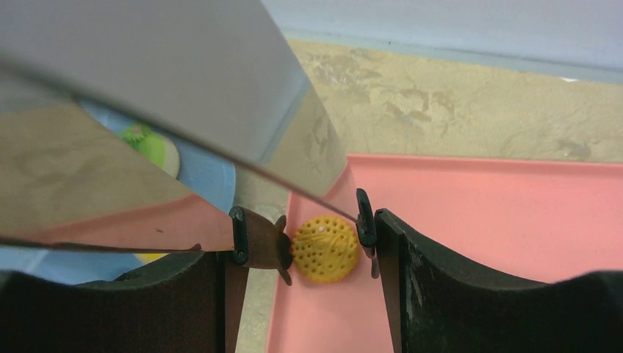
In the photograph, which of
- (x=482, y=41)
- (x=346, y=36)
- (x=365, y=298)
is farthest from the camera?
(x=346, y=36)

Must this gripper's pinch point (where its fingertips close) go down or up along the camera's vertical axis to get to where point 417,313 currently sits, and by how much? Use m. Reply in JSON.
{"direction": "down", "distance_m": 0.021}

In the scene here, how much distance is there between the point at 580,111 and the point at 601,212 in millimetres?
87

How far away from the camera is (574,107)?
0.255 meters

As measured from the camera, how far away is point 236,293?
0.115 meters

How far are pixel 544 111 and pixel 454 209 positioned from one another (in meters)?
0.118

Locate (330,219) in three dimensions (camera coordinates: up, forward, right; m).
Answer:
(-0.027, 0.229, 0.009)

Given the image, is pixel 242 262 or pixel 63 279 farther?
pixel 63 279

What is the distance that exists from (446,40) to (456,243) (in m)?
0.198

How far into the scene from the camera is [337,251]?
0.720ft

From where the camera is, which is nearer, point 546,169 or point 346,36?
point 546,169

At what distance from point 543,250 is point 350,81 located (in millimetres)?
202

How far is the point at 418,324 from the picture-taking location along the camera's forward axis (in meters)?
0.086

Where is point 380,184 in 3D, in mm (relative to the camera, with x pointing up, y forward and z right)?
(-1, 247, 49)

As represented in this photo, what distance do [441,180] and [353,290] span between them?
4.13 inches

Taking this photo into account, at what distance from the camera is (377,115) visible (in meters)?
0.276

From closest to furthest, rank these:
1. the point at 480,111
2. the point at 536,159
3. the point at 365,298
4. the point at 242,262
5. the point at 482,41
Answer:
1. the point at 242,262
2. the point at 365,298
3. the point at 536,159
4. the point at 480,111
5. the point at 482,41

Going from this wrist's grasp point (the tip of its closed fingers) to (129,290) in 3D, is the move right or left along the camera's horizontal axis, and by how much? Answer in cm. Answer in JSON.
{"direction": "left", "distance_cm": 2.8}

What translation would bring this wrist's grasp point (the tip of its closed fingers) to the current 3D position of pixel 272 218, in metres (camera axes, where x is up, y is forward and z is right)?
(-0.013, 0.099, -0.033)

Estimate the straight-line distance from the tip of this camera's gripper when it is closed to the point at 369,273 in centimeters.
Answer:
9.5

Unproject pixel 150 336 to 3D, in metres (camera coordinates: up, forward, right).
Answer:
(-0.029, 0.059, -0.031)

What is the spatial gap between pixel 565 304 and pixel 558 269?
0.703ft

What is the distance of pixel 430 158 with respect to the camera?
24.4 cm

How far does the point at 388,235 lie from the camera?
0.396 ft

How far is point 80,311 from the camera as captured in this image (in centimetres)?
4.4

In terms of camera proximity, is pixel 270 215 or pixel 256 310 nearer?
pixel 256 310

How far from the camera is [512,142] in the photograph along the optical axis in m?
0.250
